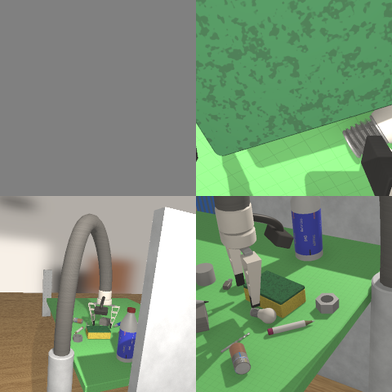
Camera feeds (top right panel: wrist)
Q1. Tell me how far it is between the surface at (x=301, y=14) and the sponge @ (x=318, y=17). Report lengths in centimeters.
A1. 0.6 cm

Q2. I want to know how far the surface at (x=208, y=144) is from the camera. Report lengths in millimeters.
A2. 145 mm

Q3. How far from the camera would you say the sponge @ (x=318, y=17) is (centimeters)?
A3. 7.9 cm

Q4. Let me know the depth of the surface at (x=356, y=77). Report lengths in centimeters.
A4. 8.9 cm

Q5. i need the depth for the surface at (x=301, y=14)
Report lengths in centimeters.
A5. 7.9 cm

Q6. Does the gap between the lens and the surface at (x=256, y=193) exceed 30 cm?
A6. No

